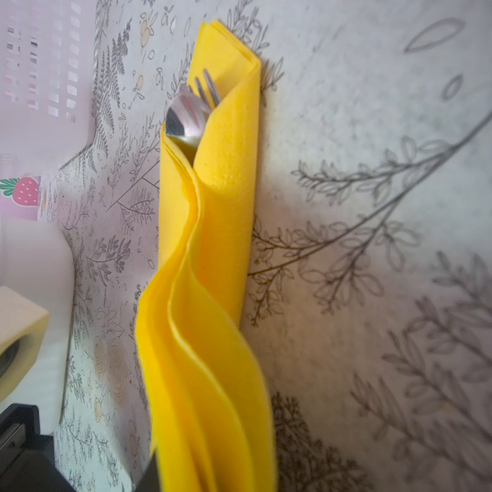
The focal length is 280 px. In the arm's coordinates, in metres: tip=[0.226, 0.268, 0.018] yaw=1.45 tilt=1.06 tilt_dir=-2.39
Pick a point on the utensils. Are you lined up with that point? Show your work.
Utensils: at (189, 115)
Spot straight below the gripper: (224, 391)
Gap right in the image ≈ 0.004 m
Gap up in the image ≈ 0.091 m
Image right, in the arm's axes = (cos(yaw), sin(yaw)) = (cos(1.45), sin(1.45)) = (0.121, 0.993)
Image up, in the arm's axes = (-sin(yaw), cos(yaw)) = (-0.993, 0.121)
Move = gap right × image right + gap up × image up = 0.004 × (0.121, 0.993) + 0.091 × (-0.993, 0.121) = (-0.090, 0.015) m
New position = tip + move = (0.226, 0.268) + (-0.090, 0.015) = (0.136, 0.283) m
Distance to move = √((-0.090)² + 0.015²) = 0.091 m
Lined up (within 0.02 m)? 0.091 ≥ 0.02, so no
